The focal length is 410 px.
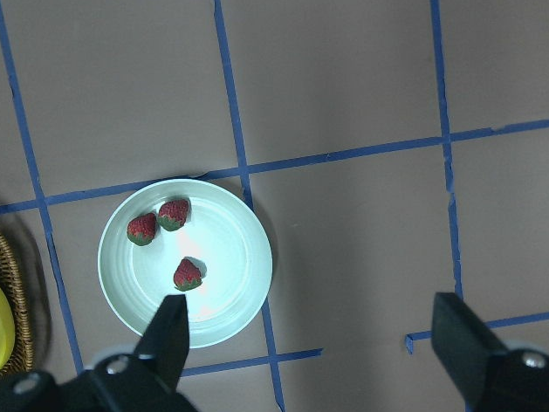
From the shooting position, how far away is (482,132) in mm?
473

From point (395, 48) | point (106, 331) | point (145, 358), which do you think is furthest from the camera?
point (106, 331)

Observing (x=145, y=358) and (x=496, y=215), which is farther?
(x=496, y=215)

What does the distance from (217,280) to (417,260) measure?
24.3 centimetres

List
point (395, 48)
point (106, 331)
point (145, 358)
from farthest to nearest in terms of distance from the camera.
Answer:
point (106, 331) → point (395, 48) → point (145, 358)

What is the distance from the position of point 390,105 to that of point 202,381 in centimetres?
40.6

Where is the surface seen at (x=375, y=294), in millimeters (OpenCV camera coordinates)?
(124, 109, 499)

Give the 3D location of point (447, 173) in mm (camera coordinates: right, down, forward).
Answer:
(204, -39, 479)

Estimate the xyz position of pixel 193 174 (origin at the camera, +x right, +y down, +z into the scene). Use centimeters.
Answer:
(-9.5, -3.7, 47.8)

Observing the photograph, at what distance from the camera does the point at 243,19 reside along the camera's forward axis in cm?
45.4

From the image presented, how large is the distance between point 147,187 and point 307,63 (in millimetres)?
228

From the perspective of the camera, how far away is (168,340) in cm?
11.9

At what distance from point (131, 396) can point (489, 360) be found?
89mm

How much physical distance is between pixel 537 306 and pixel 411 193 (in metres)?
0.219

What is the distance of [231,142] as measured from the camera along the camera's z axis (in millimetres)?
473

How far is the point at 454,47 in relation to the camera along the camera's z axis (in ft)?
1.508

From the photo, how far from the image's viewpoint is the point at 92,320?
50.3 centimetres

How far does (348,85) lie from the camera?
1.524 feet

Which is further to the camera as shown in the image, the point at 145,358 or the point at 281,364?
the point at 281,364

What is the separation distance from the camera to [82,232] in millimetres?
487

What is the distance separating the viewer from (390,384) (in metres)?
0.516

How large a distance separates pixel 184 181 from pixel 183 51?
145 mm

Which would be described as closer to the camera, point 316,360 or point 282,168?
point 282,168
